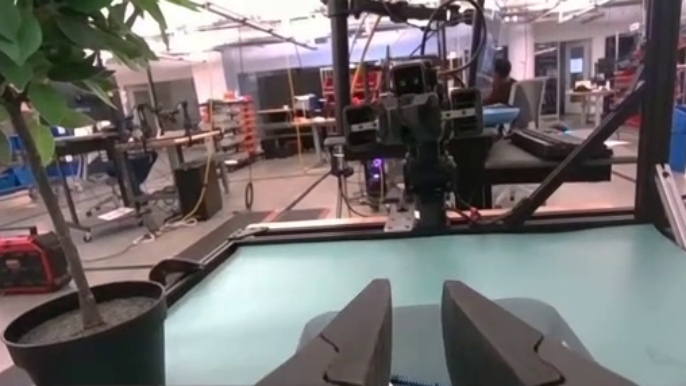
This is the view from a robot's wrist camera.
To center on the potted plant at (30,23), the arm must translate left.
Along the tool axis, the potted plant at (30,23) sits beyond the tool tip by 18.3 centimetres.
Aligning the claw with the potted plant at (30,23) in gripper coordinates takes 21.7 centimetres to the left and 7.8 centimetres up.
